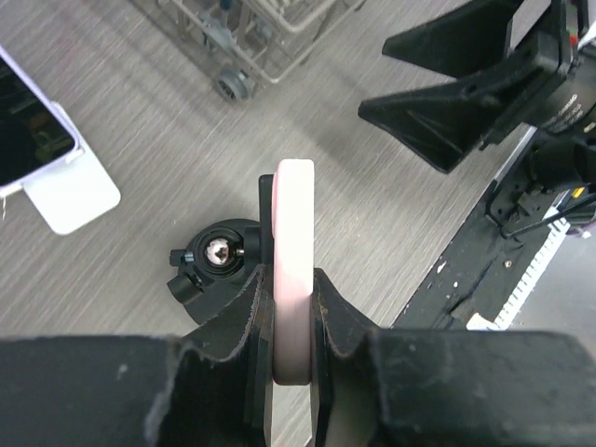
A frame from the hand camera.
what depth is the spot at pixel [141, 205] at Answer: 348 millimeters
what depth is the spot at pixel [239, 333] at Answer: 77 millimeters
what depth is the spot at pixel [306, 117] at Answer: 390 millimeters
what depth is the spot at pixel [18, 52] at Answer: 325 millimeters
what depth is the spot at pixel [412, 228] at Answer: 417 millimeters
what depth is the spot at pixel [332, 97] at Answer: 397 millimeters
